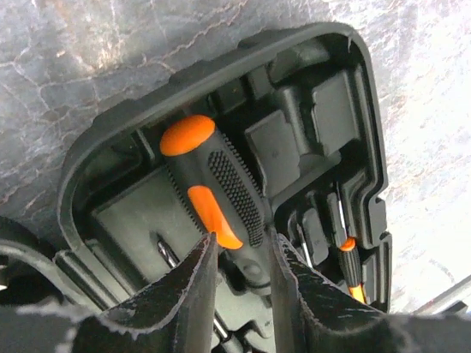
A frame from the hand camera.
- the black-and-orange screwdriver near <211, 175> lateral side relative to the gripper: Left.
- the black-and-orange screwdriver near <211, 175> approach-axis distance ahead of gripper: 19 mm.
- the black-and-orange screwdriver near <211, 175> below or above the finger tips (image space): Above.
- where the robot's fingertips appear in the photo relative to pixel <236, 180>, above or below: Below.
